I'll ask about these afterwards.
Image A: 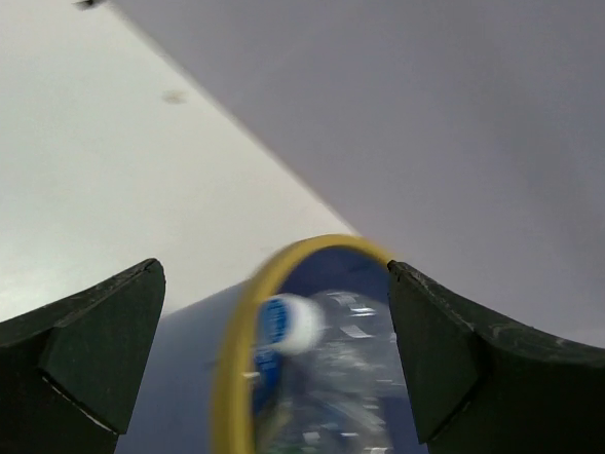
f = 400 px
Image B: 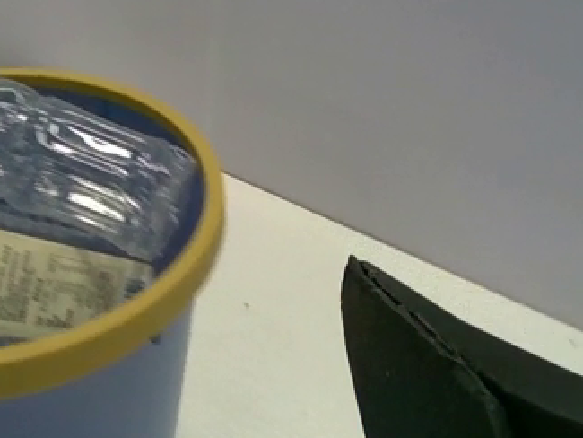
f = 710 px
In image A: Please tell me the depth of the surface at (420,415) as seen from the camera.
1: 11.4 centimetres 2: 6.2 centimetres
1: 11.4 centimetres
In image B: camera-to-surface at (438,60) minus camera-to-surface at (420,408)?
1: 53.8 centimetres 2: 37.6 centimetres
1: 53.8 centimetres
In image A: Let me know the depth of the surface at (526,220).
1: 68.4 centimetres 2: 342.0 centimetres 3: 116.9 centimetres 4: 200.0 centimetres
1: 68.4 centimetres
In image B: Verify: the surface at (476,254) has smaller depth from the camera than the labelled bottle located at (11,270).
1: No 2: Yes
1: No
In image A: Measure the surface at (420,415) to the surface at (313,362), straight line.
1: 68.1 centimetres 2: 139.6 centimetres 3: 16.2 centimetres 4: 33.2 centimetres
3: 16.2 centimetres
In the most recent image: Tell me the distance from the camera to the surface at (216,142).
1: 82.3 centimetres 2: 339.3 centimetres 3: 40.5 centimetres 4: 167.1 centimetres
1: 82.3 centimetres
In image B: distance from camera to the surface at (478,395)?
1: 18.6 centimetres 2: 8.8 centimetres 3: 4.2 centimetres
2: 8.8 centimetres
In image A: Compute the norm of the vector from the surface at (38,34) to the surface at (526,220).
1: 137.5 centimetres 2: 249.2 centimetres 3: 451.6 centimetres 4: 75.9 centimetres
4: 75.9 centimetres
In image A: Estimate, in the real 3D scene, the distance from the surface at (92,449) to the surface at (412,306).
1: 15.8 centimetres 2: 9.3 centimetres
2: 9.3 centimetres
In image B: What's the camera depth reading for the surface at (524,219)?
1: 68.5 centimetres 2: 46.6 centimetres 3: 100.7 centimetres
1: 68.5 centimetres
